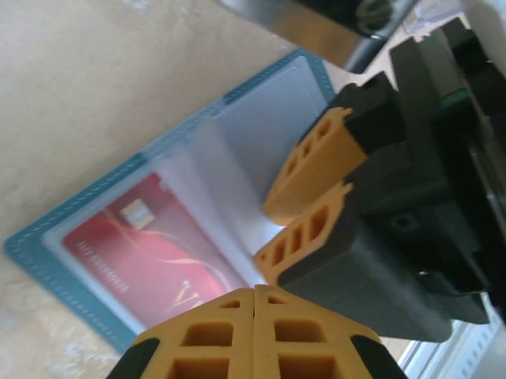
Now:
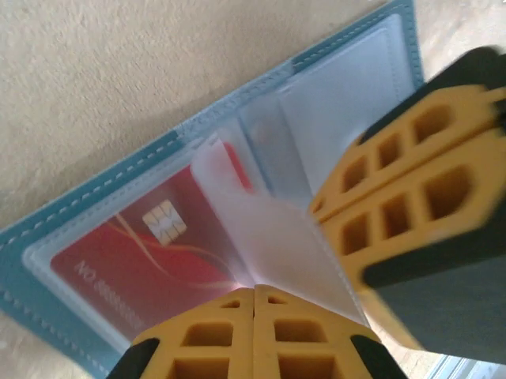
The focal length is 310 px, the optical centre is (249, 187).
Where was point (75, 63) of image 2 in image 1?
[72, 114]
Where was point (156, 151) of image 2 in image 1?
[128, 166]
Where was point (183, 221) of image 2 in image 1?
[151, 213]
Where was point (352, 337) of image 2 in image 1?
on the gripper
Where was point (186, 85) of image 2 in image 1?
[146, 121]
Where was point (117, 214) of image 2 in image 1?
[103, 209]
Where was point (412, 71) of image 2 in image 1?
[324, 93]
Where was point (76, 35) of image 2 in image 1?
[71, 97]
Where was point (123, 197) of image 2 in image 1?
[107, 198]
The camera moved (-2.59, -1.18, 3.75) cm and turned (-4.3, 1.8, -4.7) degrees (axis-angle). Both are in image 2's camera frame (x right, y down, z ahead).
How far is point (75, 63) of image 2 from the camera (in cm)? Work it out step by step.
Match in image 1: (72, 114)
Lens distortion: small
Without the rotation = (72, 114) rotated by (4.3, -1.8, 4.7) degrees = (62, 72)
Parallax in x = 62 - 75 = -13 px
Pixels from centre = 62 - 249 = -187 px
Depth = (focal length * move right - pixels from centre * move ahead) / parallax = (310 * (-2.59) - (-187) * 3.75) / (-13) = (-802.9 - (-701.25)) / (-13) = -101.65 / (-13) = 7.8 cm
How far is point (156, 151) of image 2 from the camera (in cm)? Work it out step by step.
Match in image 1: (128, 166)
Lens distortion: small
Without the rotation = (128, 166) rotated by (4.3, -1.8, 4.7) degrees = (119, 132)
Parallax in x = 119 - 156 = -37 px
Pixels from centre = 119 - 249 = -130 px
Depth = (focal length * move right - pixels from centre * move ahead) / parallax = (310 * (-2.59) - (-130) * 3.75) / (-37) = (-802.9 - (-487.5)) / (-37) = -315.4 / (-37) = 8.5 cm
